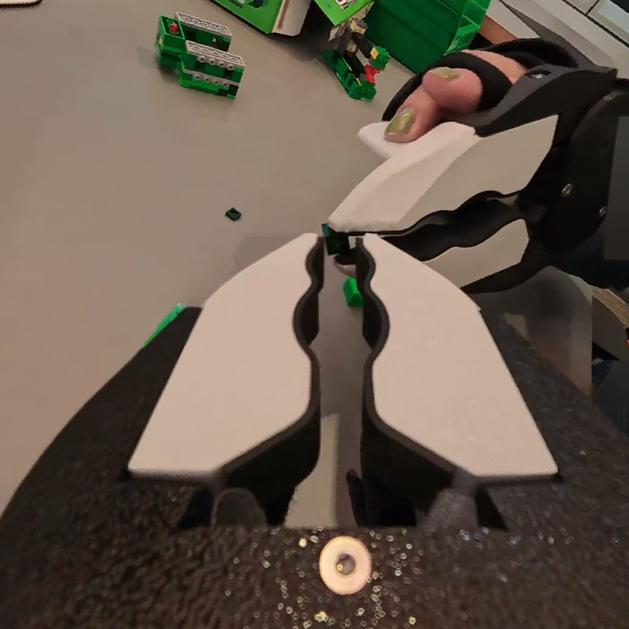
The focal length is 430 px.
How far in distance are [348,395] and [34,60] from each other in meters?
0.32

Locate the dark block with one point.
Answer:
(333, 243)

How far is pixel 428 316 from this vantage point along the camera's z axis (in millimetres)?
93

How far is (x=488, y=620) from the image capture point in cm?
4.8

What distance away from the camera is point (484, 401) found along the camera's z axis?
7.5cm

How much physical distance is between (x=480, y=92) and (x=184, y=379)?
0.14 meters

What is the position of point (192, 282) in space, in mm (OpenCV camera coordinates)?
(-69, -20, 248)

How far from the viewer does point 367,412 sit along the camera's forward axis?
75mm

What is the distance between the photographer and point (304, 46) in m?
0.52

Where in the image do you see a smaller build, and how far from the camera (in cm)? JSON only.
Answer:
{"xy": [357, 70], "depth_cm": 48.3}

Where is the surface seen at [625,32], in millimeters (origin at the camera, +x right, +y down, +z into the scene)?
(2436, -2210, 2947)

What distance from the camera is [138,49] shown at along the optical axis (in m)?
0.36

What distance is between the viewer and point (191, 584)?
0.172ft

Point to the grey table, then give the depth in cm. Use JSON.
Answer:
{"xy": [52, 175], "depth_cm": 24.9}

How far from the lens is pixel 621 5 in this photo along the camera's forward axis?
2.00 meters

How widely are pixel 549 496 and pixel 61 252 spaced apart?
0.780 feet

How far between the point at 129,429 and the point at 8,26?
37.8 cm
